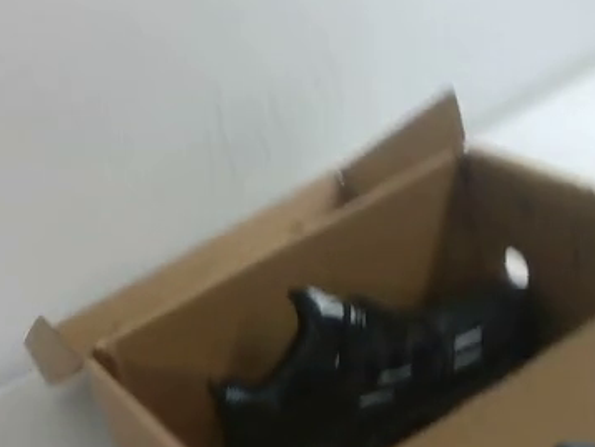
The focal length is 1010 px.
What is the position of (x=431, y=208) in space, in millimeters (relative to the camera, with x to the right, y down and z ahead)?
(97, -10, 743)

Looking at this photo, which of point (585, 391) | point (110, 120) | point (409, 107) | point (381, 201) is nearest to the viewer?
point (585, 391)

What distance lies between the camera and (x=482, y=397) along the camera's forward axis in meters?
0.51

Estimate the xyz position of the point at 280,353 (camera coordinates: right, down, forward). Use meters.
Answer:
(-0.012, 0.091, 0.701)

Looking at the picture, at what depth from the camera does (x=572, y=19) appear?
1061 mm

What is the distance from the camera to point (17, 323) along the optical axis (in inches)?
32.99

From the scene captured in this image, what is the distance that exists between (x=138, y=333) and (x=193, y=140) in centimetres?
27.8

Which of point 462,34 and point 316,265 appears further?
point 462,34

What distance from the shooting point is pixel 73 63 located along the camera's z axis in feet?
2.59

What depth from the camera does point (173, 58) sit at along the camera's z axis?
0.83 m

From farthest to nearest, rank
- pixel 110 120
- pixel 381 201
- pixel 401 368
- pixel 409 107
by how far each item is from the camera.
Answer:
1. pixel 409 107
2. pixel 110 120
3. pixel 381 201
4. pixel 401 368

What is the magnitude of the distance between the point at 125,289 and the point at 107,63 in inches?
7.29

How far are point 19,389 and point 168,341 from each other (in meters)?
0.24

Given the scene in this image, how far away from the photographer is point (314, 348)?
0.62 meters

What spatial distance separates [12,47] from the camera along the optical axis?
0.76 m

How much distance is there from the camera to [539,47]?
1.05 m

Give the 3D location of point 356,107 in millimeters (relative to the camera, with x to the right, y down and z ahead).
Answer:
(54, -108, 956)

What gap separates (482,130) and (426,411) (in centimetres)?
46.3

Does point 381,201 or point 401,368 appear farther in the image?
point 381,201

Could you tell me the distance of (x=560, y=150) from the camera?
966mm

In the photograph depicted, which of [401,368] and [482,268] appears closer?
[401,368]

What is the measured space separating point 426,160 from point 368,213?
0.10 meters

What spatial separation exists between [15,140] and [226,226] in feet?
0.71
